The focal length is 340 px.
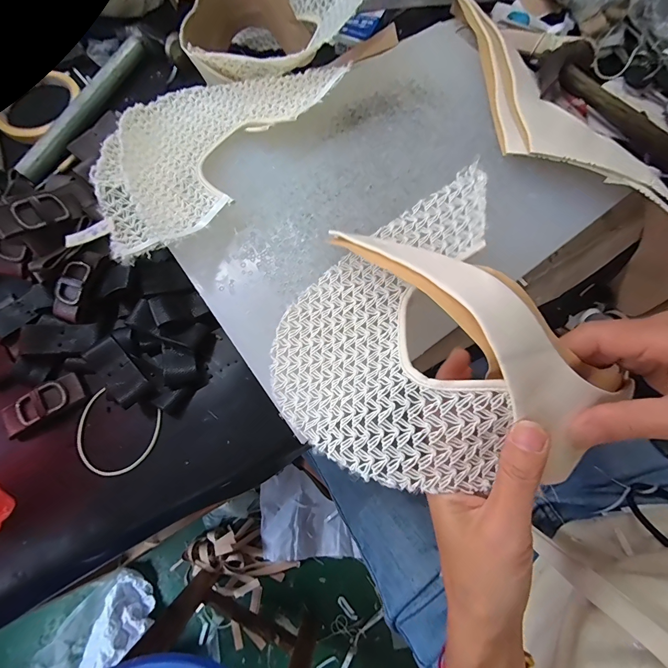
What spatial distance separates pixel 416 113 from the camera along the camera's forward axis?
0.322 m

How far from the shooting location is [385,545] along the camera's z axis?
34.9cm

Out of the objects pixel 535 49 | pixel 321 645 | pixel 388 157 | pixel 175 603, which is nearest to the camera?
pixel 388 157

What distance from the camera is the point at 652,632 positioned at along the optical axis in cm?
18.2

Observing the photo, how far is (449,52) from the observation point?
1.147ft

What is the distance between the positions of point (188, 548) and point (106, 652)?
0.744 ft

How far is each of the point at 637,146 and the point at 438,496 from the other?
0.399m

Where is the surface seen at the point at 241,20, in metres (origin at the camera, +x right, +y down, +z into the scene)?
(-0.108, -0.364, 0.397)

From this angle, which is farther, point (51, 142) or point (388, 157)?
point (51, 142)

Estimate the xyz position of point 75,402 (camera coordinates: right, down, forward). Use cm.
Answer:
(-21.1, 5.6, 27.9)

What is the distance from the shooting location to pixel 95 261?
295 mm

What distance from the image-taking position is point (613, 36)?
1.288 feet

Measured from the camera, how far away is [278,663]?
81.3 centimetres

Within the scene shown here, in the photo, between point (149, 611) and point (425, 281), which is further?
point (149, 611)

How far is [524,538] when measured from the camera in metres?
0.160

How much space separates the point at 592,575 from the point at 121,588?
1.005m

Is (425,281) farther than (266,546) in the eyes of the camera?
No

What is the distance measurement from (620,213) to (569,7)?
285 millimetres

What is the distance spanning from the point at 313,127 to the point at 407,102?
0.308 feet

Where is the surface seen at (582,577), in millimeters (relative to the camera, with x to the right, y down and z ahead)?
(171, 167, 235)

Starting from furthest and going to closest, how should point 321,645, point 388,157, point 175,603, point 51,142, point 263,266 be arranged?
point 321,645
point 175,603
point 51,142
point 388,157
point 263,266

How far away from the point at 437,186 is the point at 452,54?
166mm

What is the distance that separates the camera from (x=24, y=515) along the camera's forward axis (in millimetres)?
255
